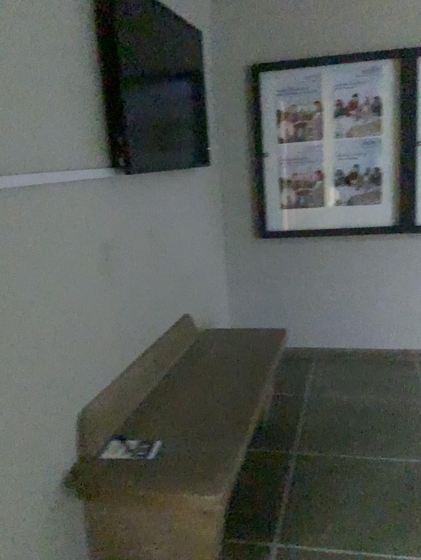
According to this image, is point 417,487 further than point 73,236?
Yes

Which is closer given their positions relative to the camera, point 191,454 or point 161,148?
point 191,454

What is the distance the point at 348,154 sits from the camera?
379 cm

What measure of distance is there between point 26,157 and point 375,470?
2.00 m

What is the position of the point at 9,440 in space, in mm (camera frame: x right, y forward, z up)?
(-574, 1686, -460)

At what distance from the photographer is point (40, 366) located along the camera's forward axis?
186 centimetres

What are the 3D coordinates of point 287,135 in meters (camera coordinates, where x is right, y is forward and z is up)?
(0.51, 3.86, 0.95)

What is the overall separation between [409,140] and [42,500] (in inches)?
117

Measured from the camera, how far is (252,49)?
3.80 metres

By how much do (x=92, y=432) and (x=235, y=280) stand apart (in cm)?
219

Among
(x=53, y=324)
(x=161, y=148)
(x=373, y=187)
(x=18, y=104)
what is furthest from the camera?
(x=373, y=187)

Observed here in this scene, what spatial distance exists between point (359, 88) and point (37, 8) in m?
2.38

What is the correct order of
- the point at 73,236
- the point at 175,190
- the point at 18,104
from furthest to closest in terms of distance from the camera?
the point at 175,190, the point at 73,236, the point at 18,104

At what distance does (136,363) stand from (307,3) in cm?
251

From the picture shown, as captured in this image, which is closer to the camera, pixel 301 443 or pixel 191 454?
pixel 191 454

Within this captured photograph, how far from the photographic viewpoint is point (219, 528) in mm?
2229

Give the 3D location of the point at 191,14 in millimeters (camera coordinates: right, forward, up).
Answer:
(-113, 3544, 1598)

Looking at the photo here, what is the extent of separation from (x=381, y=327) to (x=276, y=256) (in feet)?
2.85

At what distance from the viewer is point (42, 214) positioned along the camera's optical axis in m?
1.89

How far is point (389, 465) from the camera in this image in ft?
8.79

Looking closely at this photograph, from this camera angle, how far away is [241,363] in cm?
283

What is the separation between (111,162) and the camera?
2.36m

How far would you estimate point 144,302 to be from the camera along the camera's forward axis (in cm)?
282
